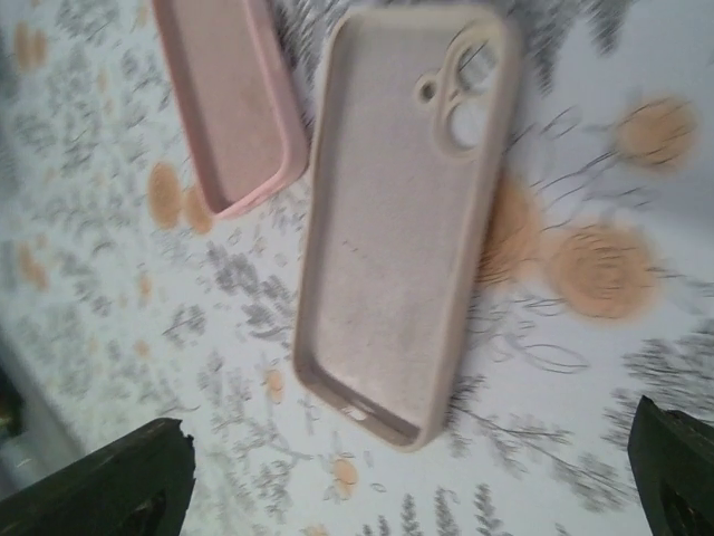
[request] What's the image-vertical offset of the pink phone case near <232, 84> from the gripper's line in the wrist camera? Use millimeters.
[reply] up 55
[request] Distance from the jaw tips to the pink phone case near <232, 84> along the approach axis? Use millimeters. Just the number.
[reply] 172
[request] Is the pink phone case near <232, 84> left or right of the gripper, and by how much? Use millimeters.
[reply] left 92
